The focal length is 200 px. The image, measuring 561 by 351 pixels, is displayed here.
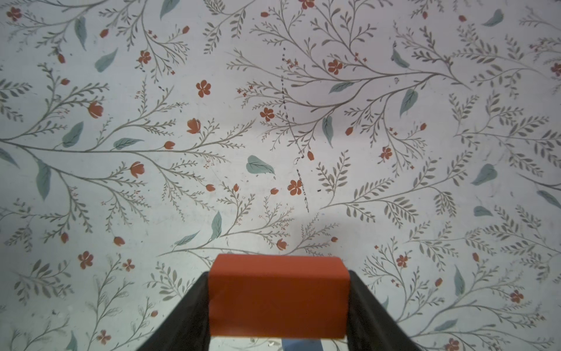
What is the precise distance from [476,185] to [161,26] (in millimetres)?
389

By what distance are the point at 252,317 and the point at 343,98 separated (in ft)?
0.682

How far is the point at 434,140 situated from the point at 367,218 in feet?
0.373

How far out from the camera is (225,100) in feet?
0.705

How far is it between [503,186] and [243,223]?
297 millimetres

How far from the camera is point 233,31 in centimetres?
21.6

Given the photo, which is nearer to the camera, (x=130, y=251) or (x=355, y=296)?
(x=355, y=296)

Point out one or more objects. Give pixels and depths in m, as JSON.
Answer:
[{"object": "red-orange block", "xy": [277, 296], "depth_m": 0.081}]

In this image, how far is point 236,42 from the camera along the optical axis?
0.708 ft

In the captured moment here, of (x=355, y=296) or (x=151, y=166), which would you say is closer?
(x=355, y=296)

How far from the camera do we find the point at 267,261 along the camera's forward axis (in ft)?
0.287

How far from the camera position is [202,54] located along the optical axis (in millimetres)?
214

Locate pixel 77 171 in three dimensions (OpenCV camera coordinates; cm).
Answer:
(-21.5, 0.1, 20.9)

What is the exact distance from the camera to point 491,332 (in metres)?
0.221

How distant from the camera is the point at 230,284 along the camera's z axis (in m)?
0.080

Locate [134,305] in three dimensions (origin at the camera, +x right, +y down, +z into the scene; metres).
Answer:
(-0.155, 0.135, 0.210)

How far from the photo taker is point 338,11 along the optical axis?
0.219 meters
